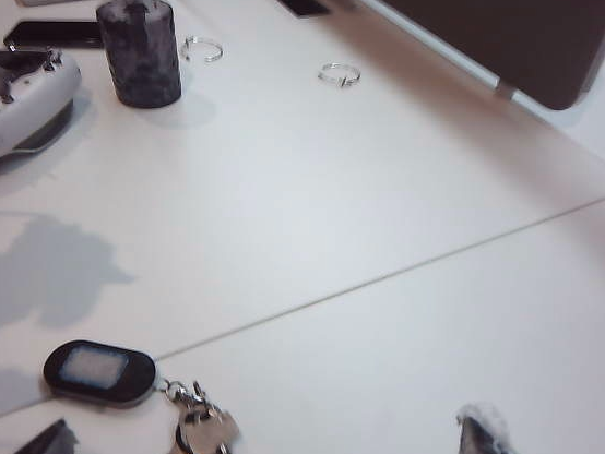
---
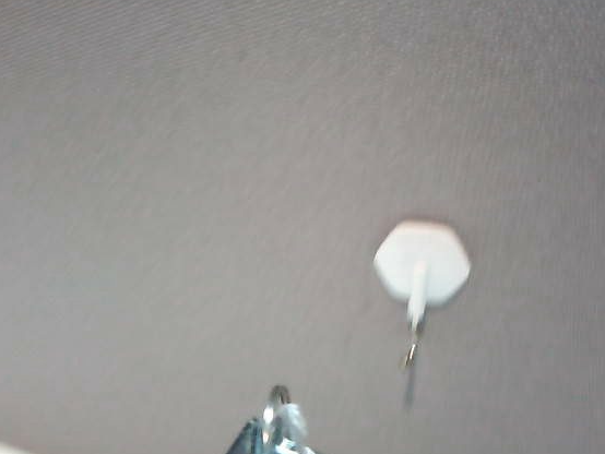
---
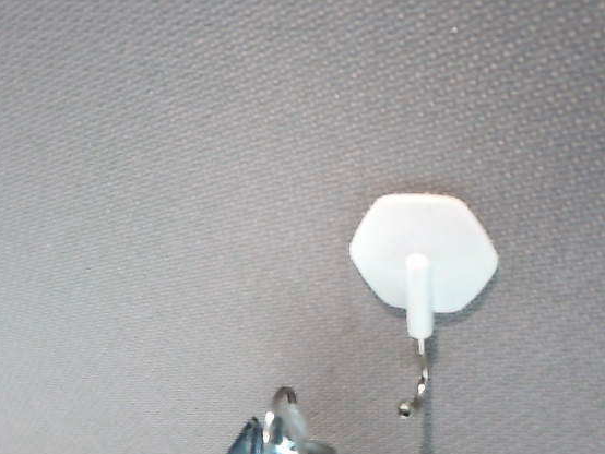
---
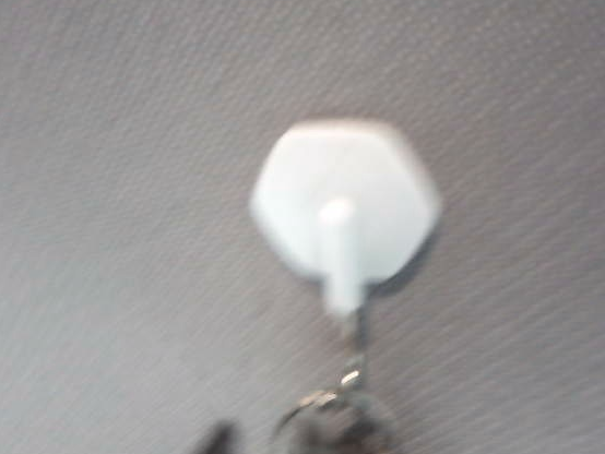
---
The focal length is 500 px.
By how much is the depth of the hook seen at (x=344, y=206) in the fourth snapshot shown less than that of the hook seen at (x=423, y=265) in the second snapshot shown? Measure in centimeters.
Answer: 8.4
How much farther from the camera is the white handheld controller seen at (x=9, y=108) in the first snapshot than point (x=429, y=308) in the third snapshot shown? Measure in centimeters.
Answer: 34.0
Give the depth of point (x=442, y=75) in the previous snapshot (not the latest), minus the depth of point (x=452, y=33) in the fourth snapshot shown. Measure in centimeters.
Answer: 2.1
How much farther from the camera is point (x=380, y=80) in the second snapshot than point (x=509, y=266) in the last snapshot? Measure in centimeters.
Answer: 6.1
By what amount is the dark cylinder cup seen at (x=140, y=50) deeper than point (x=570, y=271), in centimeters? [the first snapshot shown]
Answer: 11.1
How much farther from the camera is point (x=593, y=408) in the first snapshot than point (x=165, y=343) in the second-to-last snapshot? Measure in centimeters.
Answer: 16.0
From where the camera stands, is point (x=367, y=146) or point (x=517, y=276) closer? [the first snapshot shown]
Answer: point (x=517, y=276)
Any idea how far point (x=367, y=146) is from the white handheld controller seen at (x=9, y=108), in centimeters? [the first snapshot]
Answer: 34.3
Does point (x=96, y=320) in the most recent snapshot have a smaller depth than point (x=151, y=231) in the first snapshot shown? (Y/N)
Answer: Y
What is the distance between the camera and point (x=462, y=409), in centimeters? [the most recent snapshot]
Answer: 10.0
